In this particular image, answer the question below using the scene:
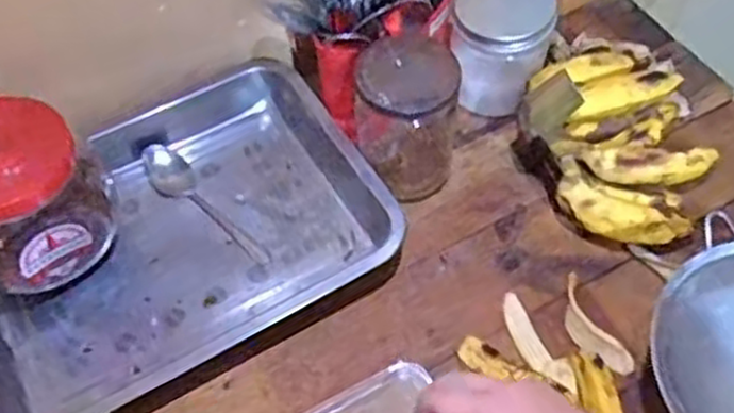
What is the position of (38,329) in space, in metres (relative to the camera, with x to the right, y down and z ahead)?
(-0.267, 0.100, 0.652)

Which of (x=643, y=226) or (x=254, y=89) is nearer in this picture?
(x=643, y=226)

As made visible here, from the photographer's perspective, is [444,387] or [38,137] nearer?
[444,387]

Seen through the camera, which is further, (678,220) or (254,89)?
(254,89)

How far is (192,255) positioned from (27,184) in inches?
5.86

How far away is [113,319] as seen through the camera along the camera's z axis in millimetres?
658

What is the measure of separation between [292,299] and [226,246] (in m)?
0.078

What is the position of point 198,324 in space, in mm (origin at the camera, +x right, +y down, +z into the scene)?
(-136, 95, 652)

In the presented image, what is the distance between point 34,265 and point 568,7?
581mm

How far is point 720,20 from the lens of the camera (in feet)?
5.039

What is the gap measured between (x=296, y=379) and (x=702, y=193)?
0.385m

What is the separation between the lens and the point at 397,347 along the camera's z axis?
64.2 cm

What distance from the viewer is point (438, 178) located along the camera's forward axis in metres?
0.732

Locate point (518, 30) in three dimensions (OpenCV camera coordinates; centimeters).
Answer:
(13.0, -15.2, 69.8)

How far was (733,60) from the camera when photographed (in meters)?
1.558

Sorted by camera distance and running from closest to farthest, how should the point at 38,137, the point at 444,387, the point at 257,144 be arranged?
the point at 444,387
the point at 38,137
the point at 257,144

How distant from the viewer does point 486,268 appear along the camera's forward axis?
0.679 meters

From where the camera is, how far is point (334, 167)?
0.727m

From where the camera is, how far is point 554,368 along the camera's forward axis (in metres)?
0.621

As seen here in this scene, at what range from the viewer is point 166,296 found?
667mm

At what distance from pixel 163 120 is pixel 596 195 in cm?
40.1

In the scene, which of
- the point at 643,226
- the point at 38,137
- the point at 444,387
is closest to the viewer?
the point at 444,387

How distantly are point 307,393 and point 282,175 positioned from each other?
20.5 centimetres
